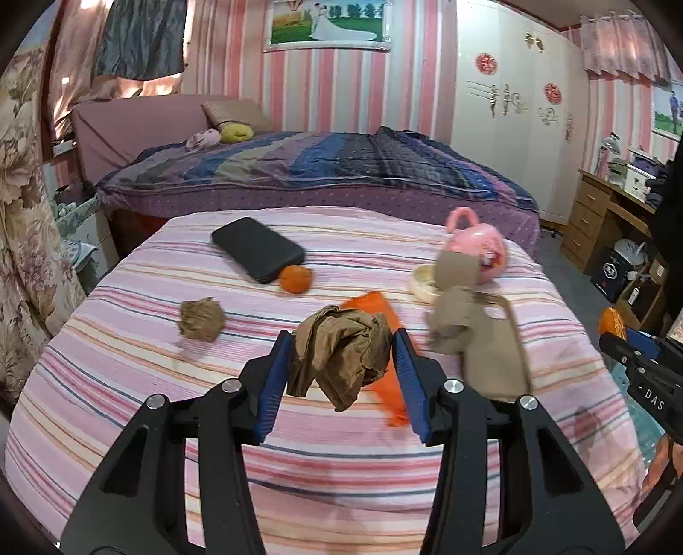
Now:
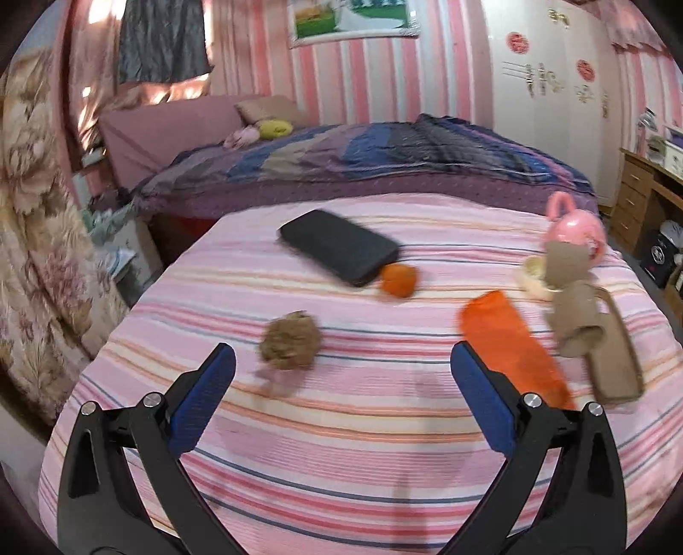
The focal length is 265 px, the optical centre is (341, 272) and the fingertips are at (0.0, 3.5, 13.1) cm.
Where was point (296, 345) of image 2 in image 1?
[201, 320]
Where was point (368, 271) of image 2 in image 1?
[272, 271]
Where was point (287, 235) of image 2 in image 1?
[216, 238]
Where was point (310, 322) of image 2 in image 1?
[214, 305]
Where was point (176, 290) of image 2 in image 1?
[125, 279]
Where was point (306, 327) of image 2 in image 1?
[210, 309]
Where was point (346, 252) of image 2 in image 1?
[258, 255]
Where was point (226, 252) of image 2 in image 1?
[167, 250]
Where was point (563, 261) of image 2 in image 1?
[452, 269]
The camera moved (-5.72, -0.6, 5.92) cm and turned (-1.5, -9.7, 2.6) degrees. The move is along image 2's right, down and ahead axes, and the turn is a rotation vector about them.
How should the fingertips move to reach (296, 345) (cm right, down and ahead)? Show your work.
Same point in image 1: (201, 320)
Lens distortion: too large to triangulate
Depth by eye ≈ 17.3 cm
Right of the camera ≈ -3.0 cm
Down from the camera ≈ 5.0 cm
Offset = (right, down, depth) - fingertips = (-3.0, 5.0, 17.3) - (0.0, 3.5, 13.1) = (-3.0, 1.5, 4.2) cm
If I closed now, would that point be between the fingertips? no
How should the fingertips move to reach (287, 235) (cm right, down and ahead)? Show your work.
Same point in image 1: (216, 238)
Lens distortion: too large to triangulate
Depth by eye ≈ 33.4 cm
Right of the camera ≈ -7.0 cm
Down from the camera ≈ -4.8 cm
Offset = (right, down, depth) - fingertips = (-7.0, -4.8, 33.4) - (0.0, 3.5, 13.1) = (-7.0, -8.3, 20.3) cm
If I closed now, would that point be between the fingertips? no
